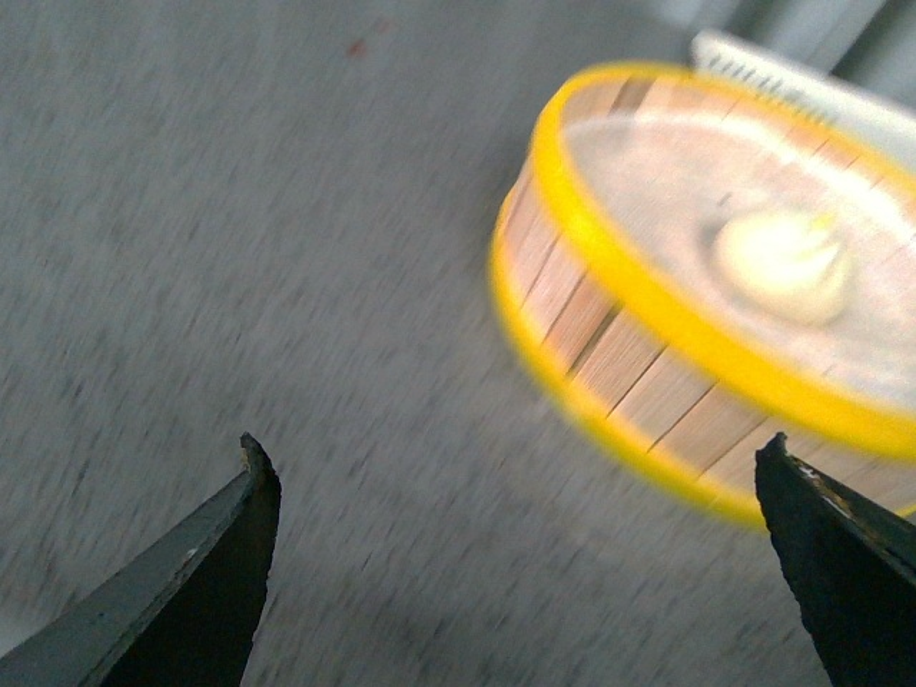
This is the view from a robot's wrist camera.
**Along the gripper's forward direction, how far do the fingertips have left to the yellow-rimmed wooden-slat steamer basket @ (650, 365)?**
7.3 cm

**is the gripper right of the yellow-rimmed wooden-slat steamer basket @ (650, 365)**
No

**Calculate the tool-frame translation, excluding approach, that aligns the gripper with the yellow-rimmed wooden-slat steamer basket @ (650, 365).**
5.1 cm right, 2.2 cm down

